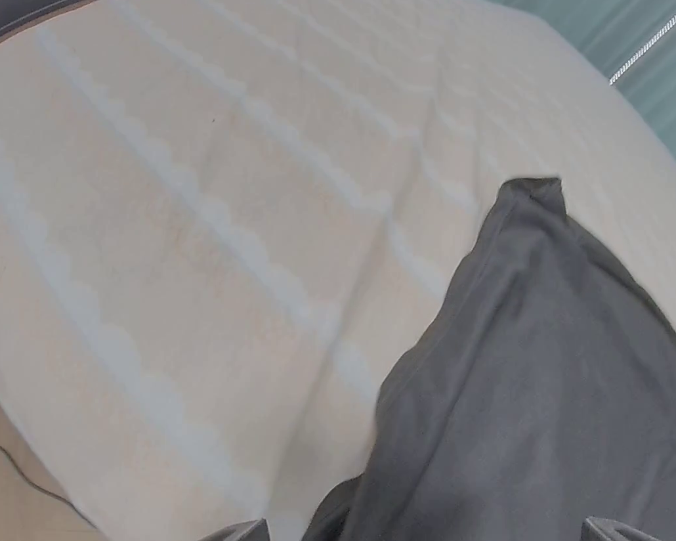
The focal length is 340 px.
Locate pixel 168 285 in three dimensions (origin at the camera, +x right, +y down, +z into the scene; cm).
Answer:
(-7.9, 0.4, 15.7)

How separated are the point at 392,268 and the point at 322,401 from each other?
85mm

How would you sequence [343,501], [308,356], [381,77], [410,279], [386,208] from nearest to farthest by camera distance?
[343,501] → [308,356] → [410,279] → [386,208] → [381,77]

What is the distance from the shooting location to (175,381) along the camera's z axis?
0.448 feet

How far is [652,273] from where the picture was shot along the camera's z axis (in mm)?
307

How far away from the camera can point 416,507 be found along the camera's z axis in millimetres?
123

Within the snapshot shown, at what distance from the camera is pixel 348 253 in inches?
7.51

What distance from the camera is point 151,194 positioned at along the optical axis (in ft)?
0.589

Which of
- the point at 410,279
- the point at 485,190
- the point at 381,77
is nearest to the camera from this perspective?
the point at 410,279

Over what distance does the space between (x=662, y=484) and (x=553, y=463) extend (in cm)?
14.9

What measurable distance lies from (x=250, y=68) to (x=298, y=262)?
0.178 meters

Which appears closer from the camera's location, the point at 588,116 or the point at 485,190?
the point at 485,190

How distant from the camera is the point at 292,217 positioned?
193 millimetres

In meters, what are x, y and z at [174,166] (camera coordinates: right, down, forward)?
(-0.092, -0.060, 0.192)

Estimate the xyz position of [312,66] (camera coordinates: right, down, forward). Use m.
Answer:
(-0.027, -0.172, 0.283)

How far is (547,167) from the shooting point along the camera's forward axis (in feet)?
1.049

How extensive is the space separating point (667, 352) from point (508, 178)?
0.244 m

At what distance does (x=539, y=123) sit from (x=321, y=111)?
0.295 m

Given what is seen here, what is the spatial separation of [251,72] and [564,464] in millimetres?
347

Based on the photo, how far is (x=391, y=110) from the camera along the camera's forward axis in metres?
0.277

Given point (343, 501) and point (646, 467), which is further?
point (646, 467)

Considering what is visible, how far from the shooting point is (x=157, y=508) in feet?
0.357

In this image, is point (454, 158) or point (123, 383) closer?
point (123, 383)
